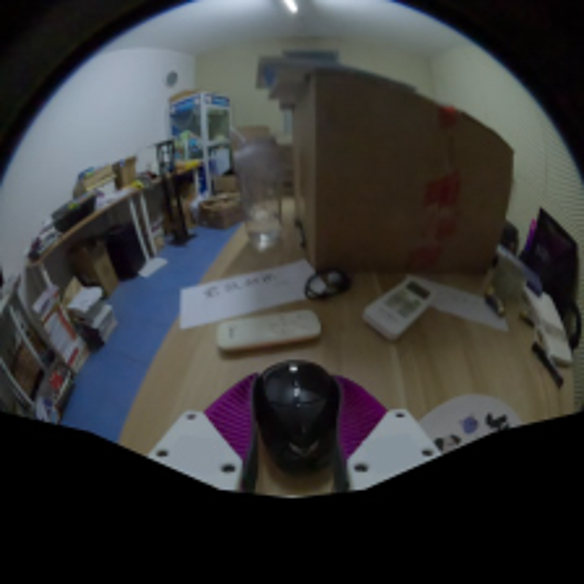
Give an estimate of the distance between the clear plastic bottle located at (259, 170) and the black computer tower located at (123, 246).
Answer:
My estimate is 73.5 inches.
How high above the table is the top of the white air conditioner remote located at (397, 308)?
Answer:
It reaches 0.7 inches.
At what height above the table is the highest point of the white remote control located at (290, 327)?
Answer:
Its top is 0.6 inches up.
